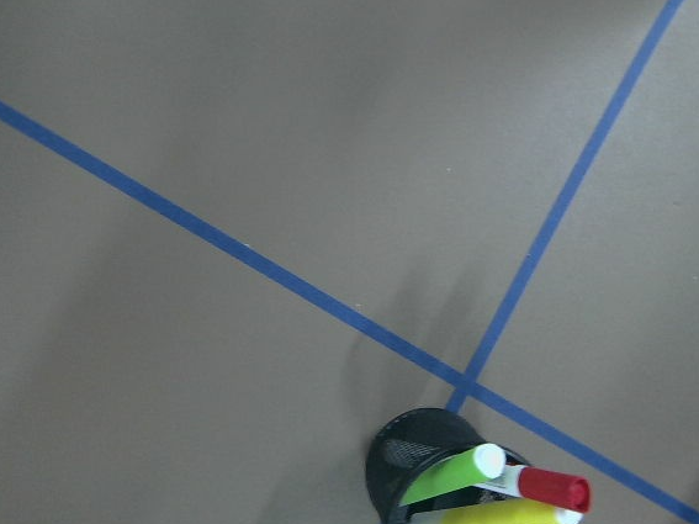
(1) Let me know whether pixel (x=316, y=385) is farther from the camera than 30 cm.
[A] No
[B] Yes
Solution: B
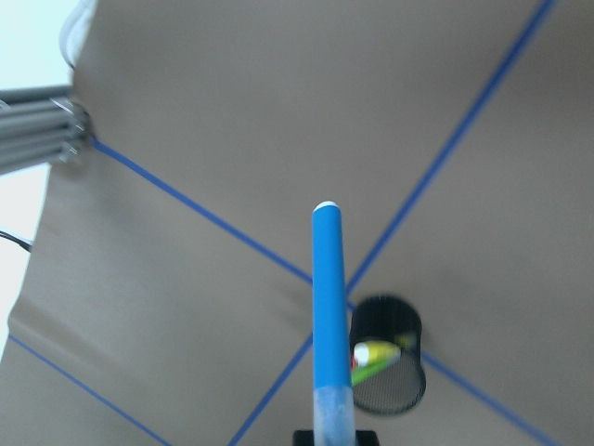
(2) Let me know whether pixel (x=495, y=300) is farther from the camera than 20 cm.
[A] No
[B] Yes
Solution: B
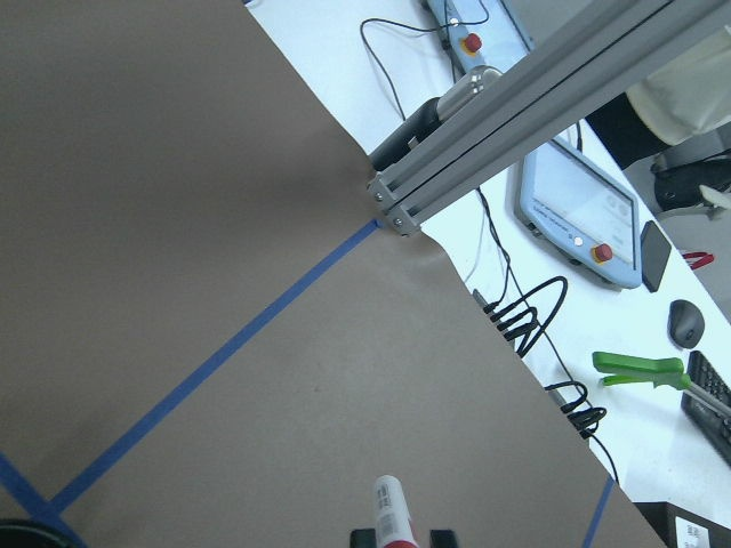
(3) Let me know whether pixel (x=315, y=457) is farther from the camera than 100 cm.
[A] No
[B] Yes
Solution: A
